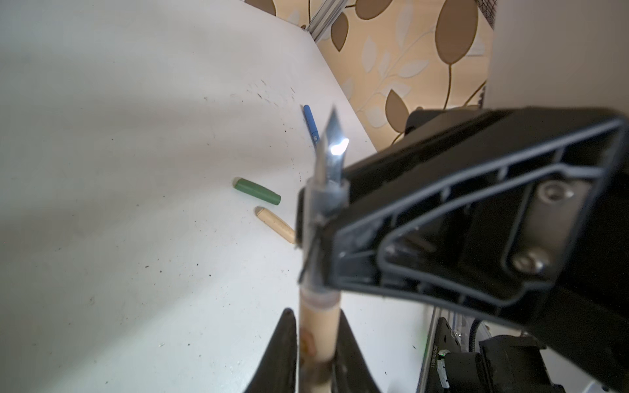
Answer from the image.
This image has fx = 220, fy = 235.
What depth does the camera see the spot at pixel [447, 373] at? 354 millimetres
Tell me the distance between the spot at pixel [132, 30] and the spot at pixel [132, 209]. 207 millimetres
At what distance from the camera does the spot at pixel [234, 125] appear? 294 millimetres
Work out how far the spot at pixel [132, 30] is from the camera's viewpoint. 250 millimetres
